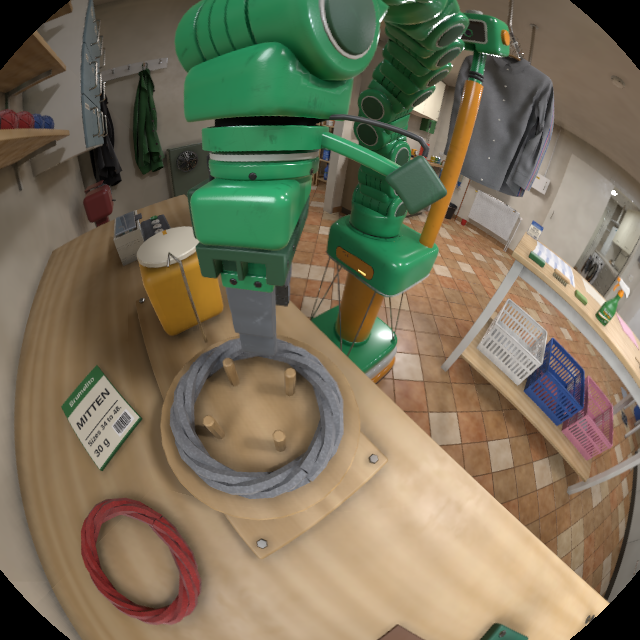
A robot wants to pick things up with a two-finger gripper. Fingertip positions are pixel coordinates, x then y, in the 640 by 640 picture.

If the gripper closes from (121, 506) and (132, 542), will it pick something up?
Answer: No

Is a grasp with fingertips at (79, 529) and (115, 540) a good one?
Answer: Yes

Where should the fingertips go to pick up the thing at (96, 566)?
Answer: [[111, 491], [122, 525]]

